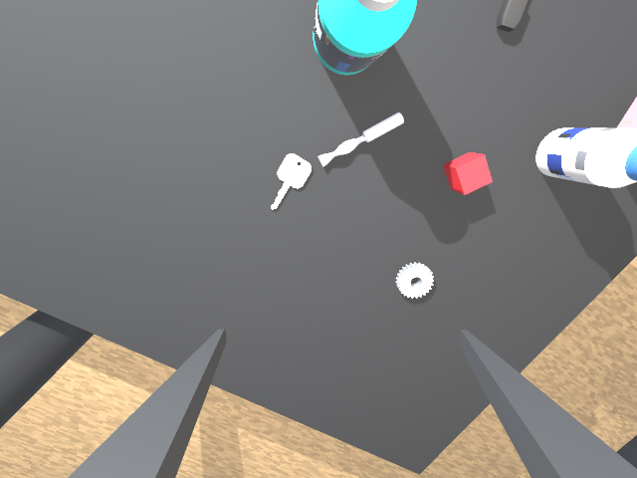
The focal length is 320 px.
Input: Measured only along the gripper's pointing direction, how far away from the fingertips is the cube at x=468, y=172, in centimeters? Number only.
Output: 17.7
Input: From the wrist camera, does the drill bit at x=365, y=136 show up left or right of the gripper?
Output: right
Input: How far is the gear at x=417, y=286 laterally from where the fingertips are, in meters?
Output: right 0.097
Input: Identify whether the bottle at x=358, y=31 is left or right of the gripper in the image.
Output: right
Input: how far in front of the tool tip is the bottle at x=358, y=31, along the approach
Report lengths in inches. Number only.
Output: 4.0
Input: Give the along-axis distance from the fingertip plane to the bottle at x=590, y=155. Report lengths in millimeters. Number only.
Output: 149
